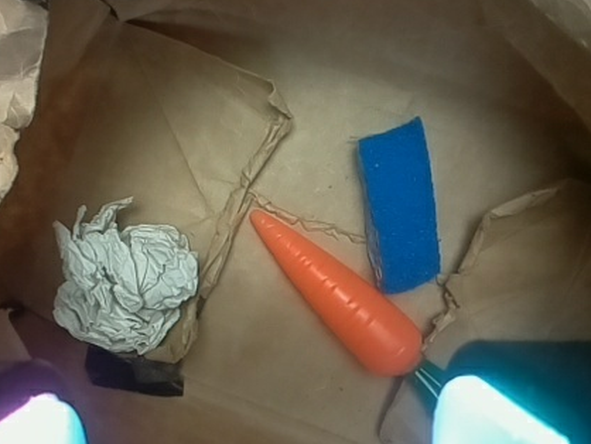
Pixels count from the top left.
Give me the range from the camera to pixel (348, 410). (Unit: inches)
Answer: Around 8.8 inches
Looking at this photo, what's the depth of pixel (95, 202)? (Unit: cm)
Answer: Around 21.8 centimetres
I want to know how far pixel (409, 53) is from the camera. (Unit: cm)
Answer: Around 21.1 centimetres
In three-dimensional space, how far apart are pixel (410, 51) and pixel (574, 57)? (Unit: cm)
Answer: Around 7.8 centimetres
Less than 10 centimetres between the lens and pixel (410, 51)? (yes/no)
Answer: No
